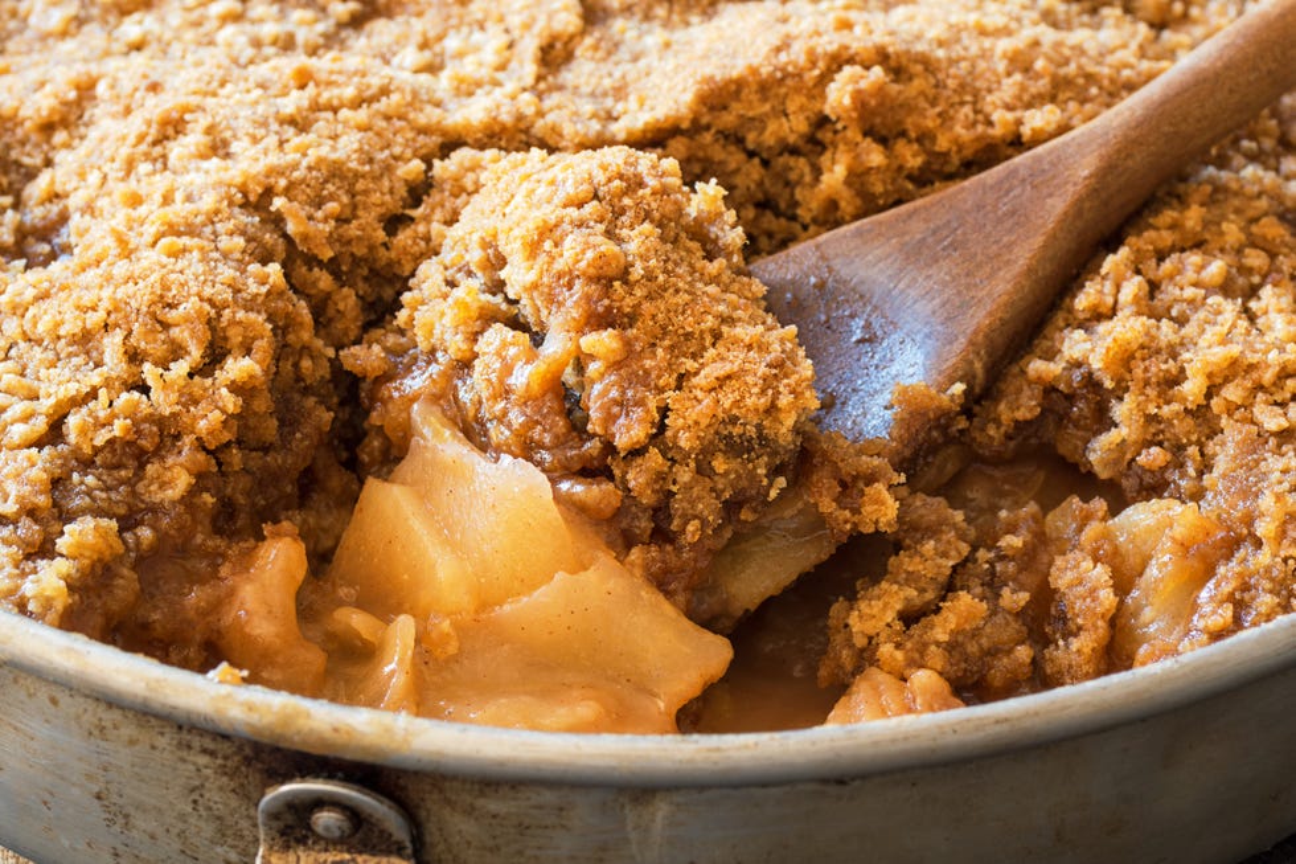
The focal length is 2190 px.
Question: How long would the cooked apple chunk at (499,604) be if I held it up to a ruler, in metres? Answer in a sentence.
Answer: The estimate for the length of the cooked apple chunk at (499,604) is 0.065m.

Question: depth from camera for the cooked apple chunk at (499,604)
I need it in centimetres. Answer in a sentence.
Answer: The cooked apple chunk at (499,604) is at a depth of 36.7cm.

